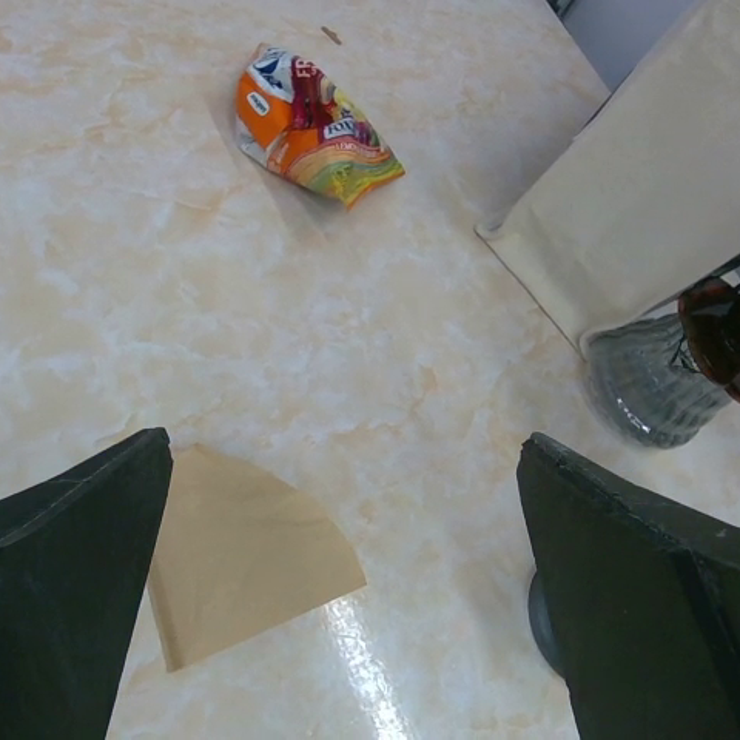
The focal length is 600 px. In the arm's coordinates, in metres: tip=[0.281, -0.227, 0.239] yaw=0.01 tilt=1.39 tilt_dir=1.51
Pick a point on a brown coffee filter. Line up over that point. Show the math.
Brown coffee filter: at (245, 546)
Going straight down, the gripper lands at: (206, 584)
Gap right in the image ≈ 0.018 m
Gap up in the image ≈ 0.021 m
Image right, in the arm's axes = (cos(yaw), sin(yaw)) = (cos(0.01), sin(0.01)) = (1.000, 0.010)
Image up, in the arm's axes = (-sin(yaw), cos(yaw)) = (-0.010, 1.000)
Move = gap right × image right + gap up × image up = 0.018 × (1.000, 0.010) + 0.021 × (-0.010, 1.000) = (0.018, 0.021) m
New position = tip + move = (0.281, -0.227) + (0.018, 0.021) = (0.299, -0.206) m
Length of the move = √(0.018² + 0.021²) = 0.028 m
Already lined up (within 0.02 m)? 0.028 ≥ 0.02, so no
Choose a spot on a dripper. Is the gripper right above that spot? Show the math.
Dripper: at (734, 319)
Going straight down, the gripper lands at: (206, 584)
Gap right in the image ≈ 0.310 m
Gap up in the image ≈ 0.165 m
Image right, in the arm's axes = (cos(yaw), sin(yaw)) = (cos(0.01), sin(0.01)) = (1.000, 0.010)
Image up, in the arm's axes = (-sin(yaw), cos(yaw)) = (-0.010, 1.000)
Move = gap right × image right + gap up × image up = 0.310 × (1.000, 0.010) + 0.165 × (-0.010, 1.000) = (0.308, 0.168) m
New position = tip + move = (0.281, -0.227) + (0.308, 0.168) = (0.589, -0.059) m
Length of the move = √(0.308² + 0.168²) = 0.351 m
Lined up (within 0.02 m)? 0.351 ≥ 0.02, so no
